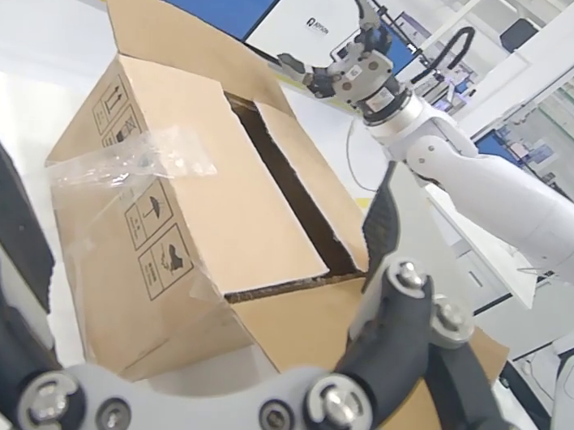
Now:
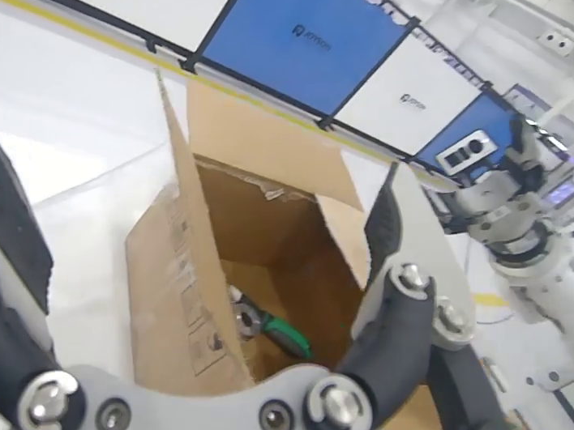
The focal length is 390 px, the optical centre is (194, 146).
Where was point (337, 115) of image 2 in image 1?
[248, 39]
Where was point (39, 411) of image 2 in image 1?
on the gripper
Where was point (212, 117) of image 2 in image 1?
[140, 13]
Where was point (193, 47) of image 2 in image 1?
out of view
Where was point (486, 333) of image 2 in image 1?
hidden
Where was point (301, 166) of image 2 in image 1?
[237, 72]
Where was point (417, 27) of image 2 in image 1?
out of view
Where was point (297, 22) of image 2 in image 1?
out of view
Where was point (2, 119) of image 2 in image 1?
out of view
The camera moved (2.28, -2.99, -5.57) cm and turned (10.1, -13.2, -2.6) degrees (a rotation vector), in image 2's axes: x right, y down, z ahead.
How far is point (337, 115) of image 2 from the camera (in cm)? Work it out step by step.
Same point in image 1: (248, 39)
Lens distortion: small
Corrected for the turn = (248, 39) rotated by (-10.1, 13.2, 2.6) degrees = (345, 111)
Parallax in x = 345 - 337 = 8 px, too small to triangulate
Depth: about 340.6 cm
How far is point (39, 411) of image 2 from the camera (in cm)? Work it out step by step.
Same point in image 1: it moves with the camera, so can't triangulate
Depth: about 5.6 cm
